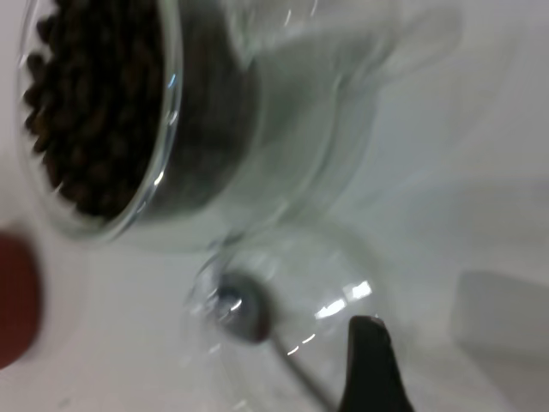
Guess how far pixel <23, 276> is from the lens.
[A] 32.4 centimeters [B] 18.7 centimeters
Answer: [A] 32.4 centimeters
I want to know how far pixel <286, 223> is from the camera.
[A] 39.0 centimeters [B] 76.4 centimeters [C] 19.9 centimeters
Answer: [C] 19.9 centimeters
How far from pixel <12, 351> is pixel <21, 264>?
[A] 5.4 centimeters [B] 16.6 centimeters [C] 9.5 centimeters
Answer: [A] 5.4 centimeters
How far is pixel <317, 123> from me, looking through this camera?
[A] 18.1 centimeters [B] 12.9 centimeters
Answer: [A] 18.1 centimeters
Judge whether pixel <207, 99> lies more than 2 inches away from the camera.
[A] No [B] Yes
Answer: [B] Yes
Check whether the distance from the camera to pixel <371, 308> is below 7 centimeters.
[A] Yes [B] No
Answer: [B] No
